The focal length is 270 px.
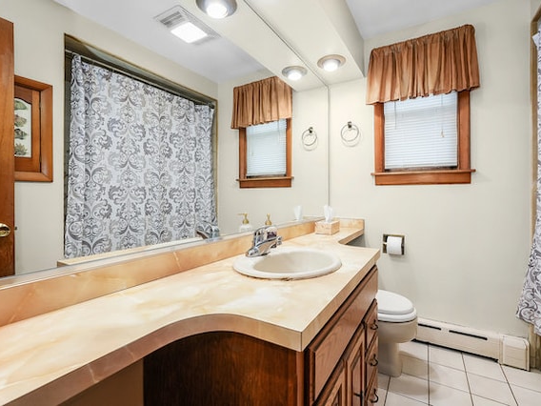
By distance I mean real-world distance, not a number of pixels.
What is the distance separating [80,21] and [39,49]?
0.15 meters

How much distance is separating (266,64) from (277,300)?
1.37 meters

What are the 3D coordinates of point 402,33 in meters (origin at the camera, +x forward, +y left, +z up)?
(2.06, -1.02, 1.30)

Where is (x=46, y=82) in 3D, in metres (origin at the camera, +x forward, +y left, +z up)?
(0.68, 0.55, 0.29)

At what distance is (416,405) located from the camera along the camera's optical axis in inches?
57.2

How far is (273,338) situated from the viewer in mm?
647

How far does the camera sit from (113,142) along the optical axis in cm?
83

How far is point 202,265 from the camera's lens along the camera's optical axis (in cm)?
118

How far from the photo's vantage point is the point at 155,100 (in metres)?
0.95

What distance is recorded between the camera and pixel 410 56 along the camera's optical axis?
6.45ft

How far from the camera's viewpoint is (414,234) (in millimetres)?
2056

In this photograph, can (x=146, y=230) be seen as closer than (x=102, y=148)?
No

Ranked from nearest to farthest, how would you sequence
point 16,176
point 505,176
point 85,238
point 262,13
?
point 16,176 → point 85,238 → point 262,13 → point 505,176

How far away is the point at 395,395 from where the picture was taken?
1.54 meters

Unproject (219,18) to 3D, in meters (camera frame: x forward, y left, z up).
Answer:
(1.27, 0.24, 0.86)

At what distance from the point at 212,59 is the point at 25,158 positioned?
2.67 ft

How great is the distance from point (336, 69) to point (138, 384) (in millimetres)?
2207

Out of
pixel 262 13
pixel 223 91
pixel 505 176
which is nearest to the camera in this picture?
pixel 223 91

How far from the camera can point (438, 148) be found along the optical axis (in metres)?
1.95

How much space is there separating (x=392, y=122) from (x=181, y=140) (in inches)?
68.4

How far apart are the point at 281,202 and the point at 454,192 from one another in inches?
50.0

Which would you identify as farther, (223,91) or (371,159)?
(371,159)

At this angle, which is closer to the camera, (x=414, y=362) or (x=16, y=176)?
(x=16, y=176)
